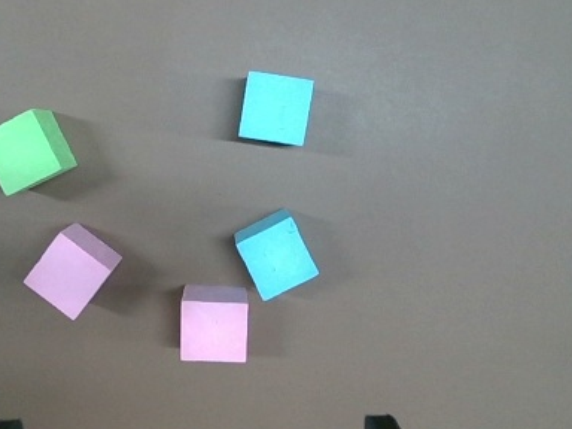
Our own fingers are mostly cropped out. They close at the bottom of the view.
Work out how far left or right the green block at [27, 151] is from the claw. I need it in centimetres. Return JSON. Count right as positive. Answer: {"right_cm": -17.3}
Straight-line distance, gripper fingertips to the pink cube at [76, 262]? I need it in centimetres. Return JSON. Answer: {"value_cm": 39.3}
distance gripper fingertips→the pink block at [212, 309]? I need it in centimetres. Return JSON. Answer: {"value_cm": 38.0}
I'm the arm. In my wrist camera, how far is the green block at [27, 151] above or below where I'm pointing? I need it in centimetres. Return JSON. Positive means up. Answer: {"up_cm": 7.5}
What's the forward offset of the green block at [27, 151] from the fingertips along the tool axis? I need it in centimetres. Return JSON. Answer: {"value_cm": 36.9}
